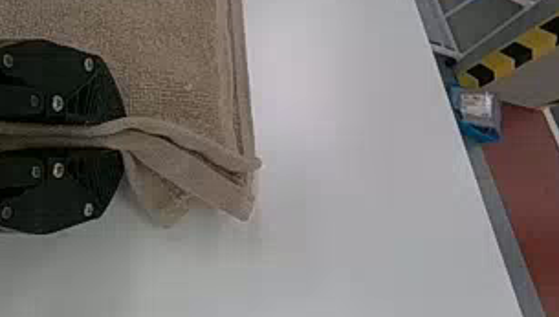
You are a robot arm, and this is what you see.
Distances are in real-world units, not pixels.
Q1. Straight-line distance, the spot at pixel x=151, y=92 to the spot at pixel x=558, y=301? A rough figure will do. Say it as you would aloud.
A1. Two thousand two hundred forty millimetres

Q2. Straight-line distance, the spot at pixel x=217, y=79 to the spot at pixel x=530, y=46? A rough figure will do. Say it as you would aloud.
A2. Two thousand sixty millimetres

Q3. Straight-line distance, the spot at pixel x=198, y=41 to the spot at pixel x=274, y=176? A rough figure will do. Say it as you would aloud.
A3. One hundred two millimetres

